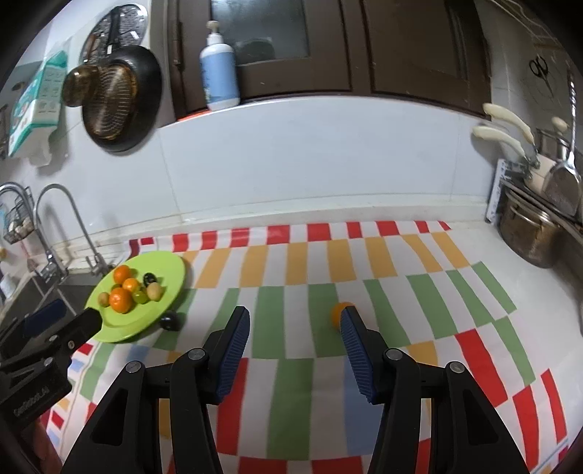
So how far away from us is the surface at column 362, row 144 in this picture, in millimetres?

Roughly 353 mm.

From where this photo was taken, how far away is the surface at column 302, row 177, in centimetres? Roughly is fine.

Close to 39 cm.

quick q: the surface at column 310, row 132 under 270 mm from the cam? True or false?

false

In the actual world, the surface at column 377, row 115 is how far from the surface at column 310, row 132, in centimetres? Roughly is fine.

Somewhere around 12 cm.

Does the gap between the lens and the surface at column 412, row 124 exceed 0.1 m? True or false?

true

